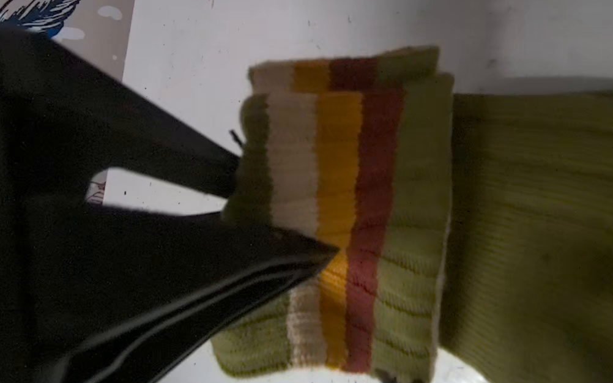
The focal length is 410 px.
Find the striped cuff and give the pixel. Write "null" for anything that's not in the picture.
<347, 185>
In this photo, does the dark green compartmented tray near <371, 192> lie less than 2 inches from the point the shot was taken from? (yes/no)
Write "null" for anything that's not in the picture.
null
What distance is pixel <366, 151> from the camera at? Tell me briefly.
It's 4 inches away.
